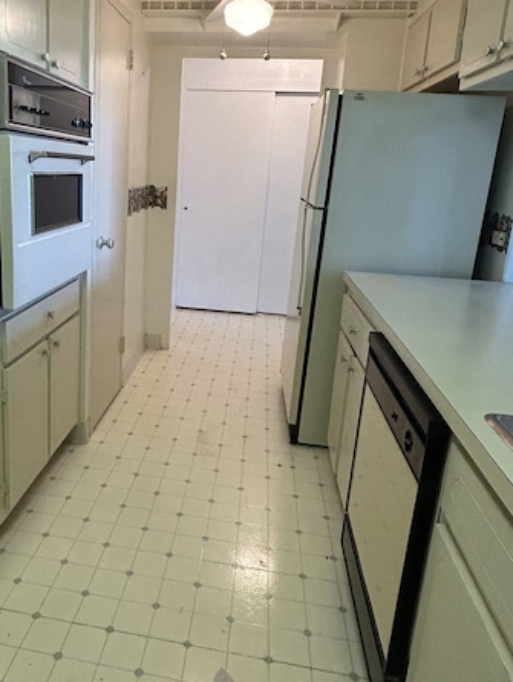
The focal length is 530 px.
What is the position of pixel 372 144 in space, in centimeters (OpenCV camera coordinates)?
(51, -91, 246)

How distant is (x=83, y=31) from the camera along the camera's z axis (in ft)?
6.75

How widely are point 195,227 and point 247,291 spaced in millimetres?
785

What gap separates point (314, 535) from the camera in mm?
2259

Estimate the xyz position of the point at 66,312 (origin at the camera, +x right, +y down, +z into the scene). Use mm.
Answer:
(-832, -131, 2208)

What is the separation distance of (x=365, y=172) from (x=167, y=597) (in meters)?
1.92

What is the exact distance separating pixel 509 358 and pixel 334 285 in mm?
1236

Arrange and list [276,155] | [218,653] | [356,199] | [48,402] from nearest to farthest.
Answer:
1. [218,653]
2. [48,402]
3. [356,199]
4. [276,155]

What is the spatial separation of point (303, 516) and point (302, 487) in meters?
0.21

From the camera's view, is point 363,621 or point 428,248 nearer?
point 363,621

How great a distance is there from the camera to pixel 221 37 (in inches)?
129

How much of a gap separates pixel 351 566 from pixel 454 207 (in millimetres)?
1605

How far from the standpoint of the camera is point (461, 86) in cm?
223

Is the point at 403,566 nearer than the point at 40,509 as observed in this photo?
Yes

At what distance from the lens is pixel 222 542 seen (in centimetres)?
213

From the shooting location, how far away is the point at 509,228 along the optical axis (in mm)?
2558

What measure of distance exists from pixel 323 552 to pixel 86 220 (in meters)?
1.66

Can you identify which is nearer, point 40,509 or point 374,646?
point 374,646

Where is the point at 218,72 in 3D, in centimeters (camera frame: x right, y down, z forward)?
(-34, -233, 438)

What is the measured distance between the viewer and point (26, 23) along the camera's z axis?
1.56 meters

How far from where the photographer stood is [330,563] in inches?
83.5

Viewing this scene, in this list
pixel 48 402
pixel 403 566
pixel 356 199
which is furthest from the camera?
pixel 356 199

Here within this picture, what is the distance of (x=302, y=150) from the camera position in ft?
15.3
